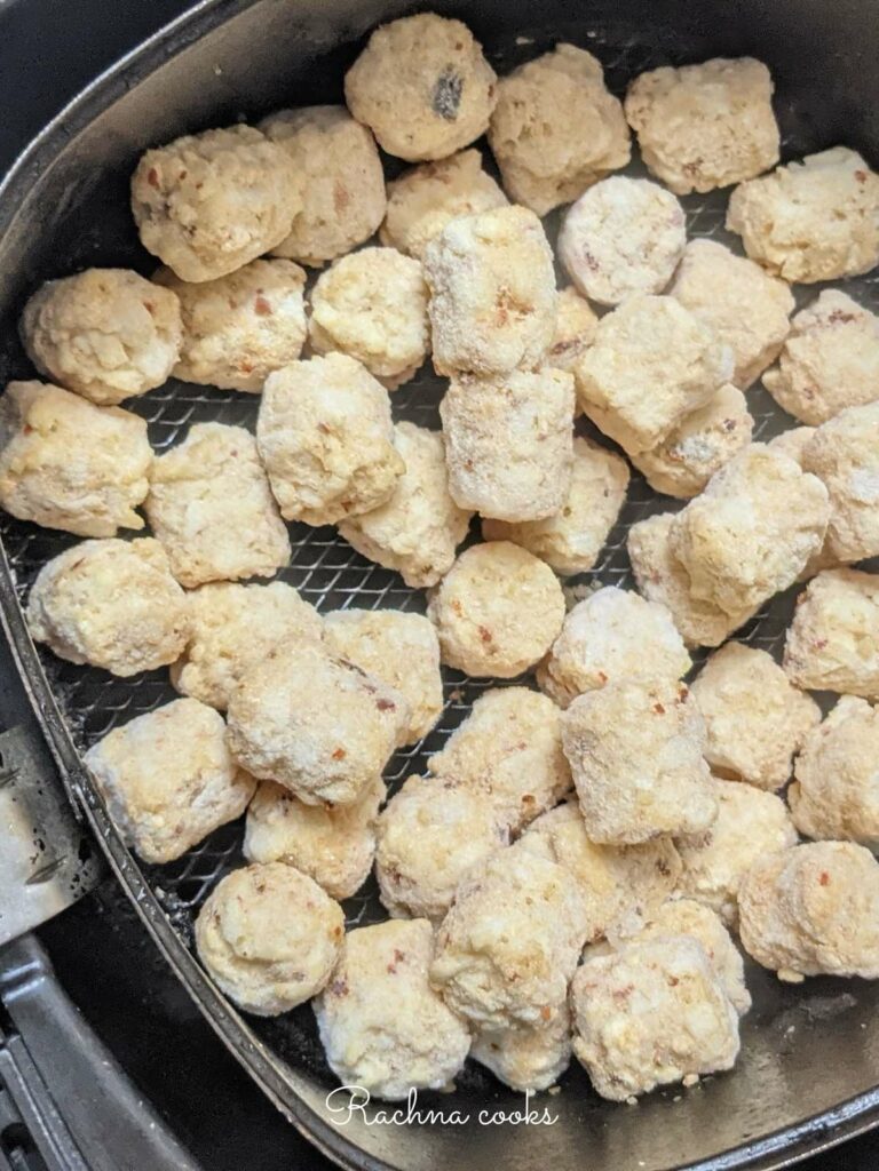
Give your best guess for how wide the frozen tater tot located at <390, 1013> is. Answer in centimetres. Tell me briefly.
Close to 2.2 centimetres.

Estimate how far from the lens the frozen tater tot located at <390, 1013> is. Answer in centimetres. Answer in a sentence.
It's roughly 28.9 centimetres from the lens.

